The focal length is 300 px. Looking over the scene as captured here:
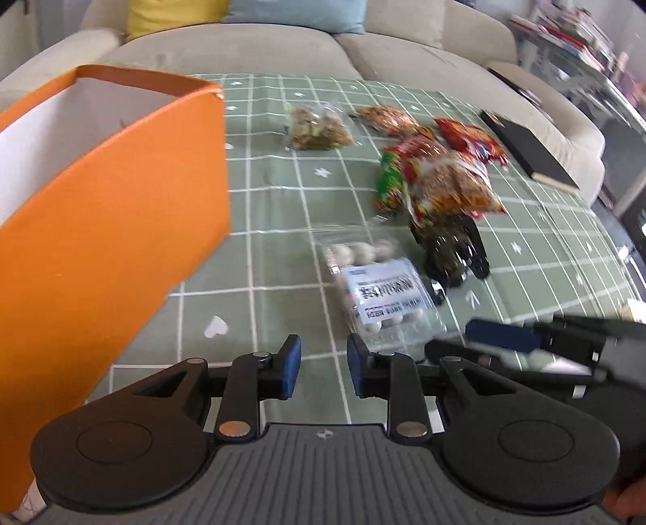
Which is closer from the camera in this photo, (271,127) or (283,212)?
(283,212)

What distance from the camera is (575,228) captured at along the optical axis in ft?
1.048

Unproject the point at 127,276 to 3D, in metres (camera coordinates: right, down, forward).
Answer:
(-0.099, 0.003, 0.129)

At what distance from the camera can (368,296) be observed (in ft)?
0.578

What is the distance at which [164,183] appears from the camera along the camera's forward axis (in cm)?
12.5

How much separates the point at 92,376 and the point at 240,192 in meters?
0.180

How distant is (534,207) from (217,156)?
37.1cm

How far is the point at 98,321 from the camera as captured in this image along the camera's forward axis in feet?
0.390

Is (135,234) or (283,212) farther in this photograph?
(283,212)

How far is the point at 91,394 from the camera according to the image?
0.128 m

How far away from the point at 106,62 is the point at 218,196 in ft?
2.281

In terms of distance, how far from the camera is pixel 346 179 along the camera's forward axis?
0.270 m

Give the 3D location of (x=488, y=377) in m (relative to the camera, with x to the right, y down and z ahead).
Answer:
(0.050, 0.032, 0.078)

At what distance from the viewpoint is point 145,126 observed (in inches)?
3.78

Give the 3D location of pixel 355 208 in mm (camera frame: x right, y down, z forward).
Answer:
(25, -52, 249)

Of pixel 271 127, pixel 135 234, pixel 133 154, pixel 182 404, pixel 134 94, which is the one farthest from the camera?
pixel 271 127

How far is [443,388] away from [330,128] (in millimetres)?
259

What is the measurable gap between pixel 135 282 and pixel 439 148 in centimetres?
32.0

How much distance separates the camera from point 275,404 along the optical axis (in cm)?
15.1

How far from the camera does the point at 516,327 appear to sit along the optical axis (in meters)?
0.159

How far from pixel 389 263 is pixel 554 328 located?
0.118 metres

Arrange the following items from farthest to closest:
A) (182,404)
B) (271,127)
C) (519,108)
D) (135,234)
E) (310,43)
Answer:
(519,108), (310,43), (271,127), (135,234), (182,404)
